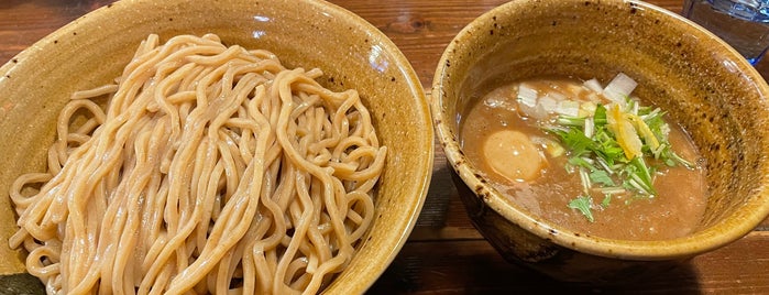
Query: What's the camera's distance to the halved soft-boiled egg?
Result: 38.2 cm
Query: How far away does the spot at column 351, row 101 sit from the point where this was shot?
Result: 42.1 cm
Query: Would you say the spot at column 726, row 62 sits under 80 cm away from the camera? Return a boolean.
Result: True
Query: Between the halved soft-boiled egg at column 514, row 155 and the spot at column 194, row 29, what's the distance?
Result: 20.7 cm
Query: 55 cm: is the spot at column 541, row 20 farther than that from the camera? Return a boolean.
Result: False
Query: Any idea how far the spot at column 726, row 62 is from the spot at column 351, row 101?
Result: 19.5 cm
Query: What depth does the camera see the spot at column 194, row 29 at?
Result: 45.1 cm
